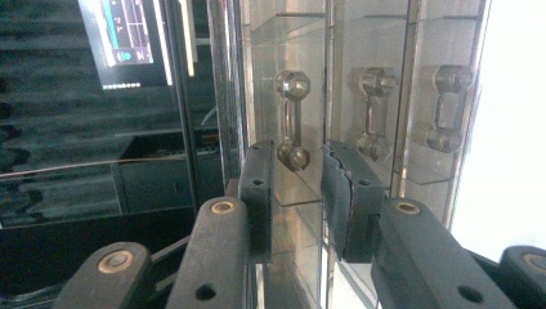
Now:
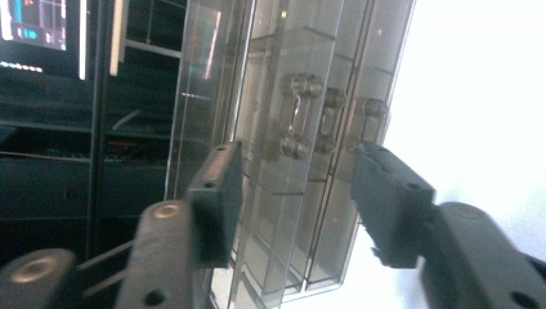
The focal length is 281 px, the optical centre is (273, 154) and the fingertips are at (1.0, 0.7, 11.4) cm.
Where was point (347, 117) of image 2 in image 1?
[407, 101]
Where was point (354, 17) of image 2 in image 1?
out of view
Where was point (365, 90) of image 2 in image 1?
[433, 54]
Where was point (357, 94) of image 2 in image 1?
[420, 63]
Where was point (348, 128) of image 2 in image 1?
[412, 114]
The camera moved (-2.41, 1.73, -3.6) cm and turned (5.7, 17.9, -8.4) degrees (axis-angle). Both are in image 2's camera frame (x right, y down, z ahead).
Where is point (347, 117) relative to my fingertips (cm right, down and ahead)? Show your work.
Same point in image 1: (407, 101)
Lens distortion: small
With the camera's turn undone = (407, 101) rotated by (-5.7, -17.9, 8.4) degrees = (313, 145)
Disparity in x = 313 - 347 = -34 px
Pixels from centre = 313 - 273 = 40 px
Depth = (focal length × move right - pixels from centre × move ahead) / disparity = (281 × (-2.41) - 40 × (-3.6)) / (-34) = (-677.21 - (-144)) / (-34) = -533.21 / (-34) = 15.7 cm
Right of the camera = (x - centre x) × depth / focal length = (347 - 273) × 15.7 / 281 = 4.1 cm
Down from the camera = (y - centre y) × depth / focal length = (117 - 154) × 15.7 / 281 = -2.1 cm
From the fingertips = (right, down, depth) - fingertips = (4.1, -2.1, 15.7) - (1.0, 0.7, 11.4) = (3.1, -2.8, 4.3) cm
Would the fingertips close on that exact spot? no
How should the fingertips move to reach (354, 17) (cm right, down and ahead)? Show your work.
Same point in image 1: out of view, so can't triangulate
Estimated depth ≈ 14.9 cm
Right of the camera ≈ 4.4 cm
Down from the camera ≈ -7.4 cm
From the fingertips = (right, down, depth) - fingertips = (4.4, -7.4, 14.9) - (1.0, 0.7, 11.4) = (3.4, -8.1, 3.5) cm
Would the fingertips close on that exact spot? no
